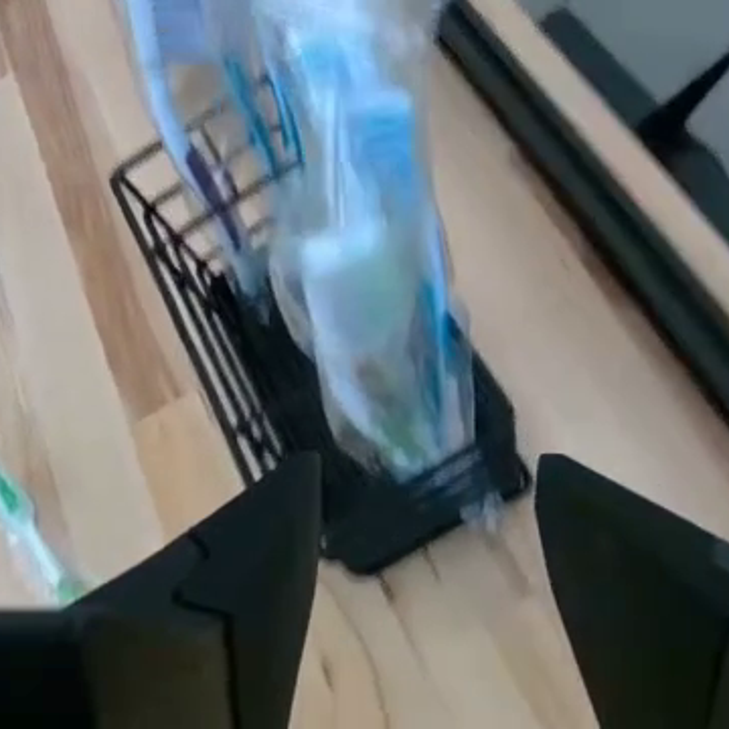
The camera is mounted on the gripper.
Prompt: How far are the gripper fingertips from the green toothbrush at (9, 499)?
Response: 10.5 inches.

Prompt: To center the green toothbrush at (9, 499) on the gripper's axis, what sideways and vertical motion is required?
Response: 7.0 inches left; 4.3 inches down.

